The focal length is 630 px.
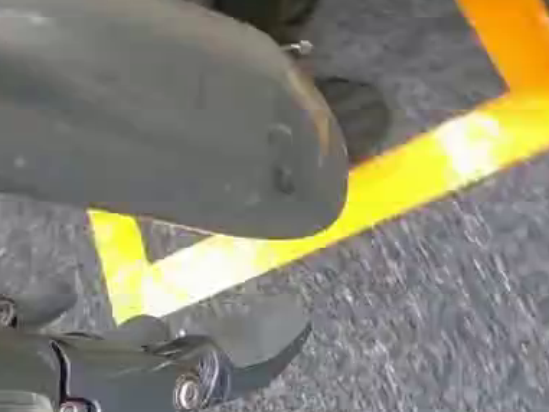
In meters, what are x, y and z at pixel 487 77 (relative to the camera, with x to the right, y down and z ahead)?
(0.210, -0.132, 0.678)

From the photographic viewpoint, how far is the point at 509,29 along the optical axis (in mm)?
684

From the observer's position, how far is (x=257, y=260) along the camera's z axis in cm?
71.4

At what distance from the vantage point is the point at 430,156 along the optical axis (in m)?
0.674

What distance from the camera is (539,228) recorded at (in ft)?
2.050

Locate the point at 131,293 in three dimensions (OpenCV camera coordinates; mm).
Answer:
(-174, 107, 752)

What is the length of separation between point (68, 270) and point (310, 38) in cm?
42.2

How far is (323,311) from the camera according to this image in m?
0.676

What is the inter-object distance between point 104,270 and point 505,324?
442 mm

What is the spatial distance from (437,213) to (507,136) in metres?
0.100

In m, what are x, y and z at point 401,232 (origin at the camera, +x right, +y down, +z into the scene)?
(0.122, 0.025, 0.667)

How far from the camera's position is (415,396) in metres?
0.628

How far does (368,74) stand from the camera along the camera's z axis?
28.25 inches

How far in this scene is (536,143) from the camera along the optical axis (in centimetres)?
64.6

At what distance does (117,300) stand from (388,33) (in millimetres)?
444

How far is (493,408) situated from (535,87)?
11.94 inches

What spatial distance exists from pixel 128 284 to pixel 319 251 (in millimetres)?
236

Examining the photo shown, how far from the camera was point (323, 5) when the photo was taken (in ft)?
2.499
